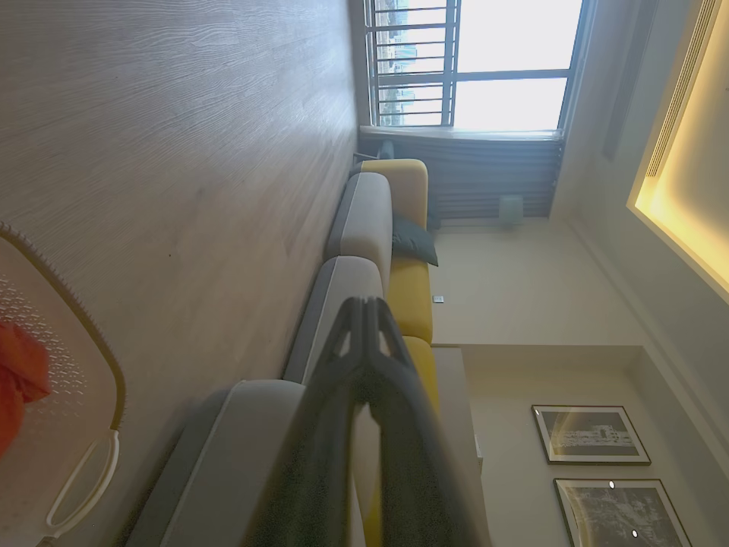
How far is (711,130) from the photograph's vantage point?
8.653 feet

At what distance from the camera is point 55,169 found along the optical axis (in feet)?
1.69

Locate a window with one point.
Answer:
[500,60]

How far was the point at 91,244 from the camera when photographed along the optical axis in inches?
22.78

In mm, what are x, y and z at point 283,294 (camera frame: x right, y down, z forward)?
(-315, 81, 1463)

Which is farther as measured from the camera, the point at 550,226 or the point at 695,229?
the point at 550,226

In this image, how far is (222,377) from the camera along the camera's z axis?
990 mm

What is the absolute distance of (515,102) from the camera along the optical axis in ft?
13.03

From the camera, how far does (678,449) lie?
7.593ft

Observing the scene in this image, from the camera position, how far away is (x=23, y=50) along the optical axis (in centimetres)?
46.2

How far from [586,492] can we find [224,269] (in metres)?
2.46

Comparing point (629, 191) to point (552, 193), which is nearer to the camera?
point (629, 191)

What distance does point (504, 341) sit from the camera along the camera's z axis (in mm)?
2750

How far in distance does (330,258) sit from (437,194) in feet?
8.11

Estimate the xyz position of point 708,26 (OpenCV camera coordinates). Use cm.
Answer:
(259.6, -187.0, 255.2)

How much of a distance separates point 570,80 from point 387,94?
195.9 centimetres

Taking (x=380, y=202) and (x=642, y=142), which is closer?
(x=380, y=202)

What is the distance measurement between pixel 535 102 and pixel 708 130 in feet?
5.61
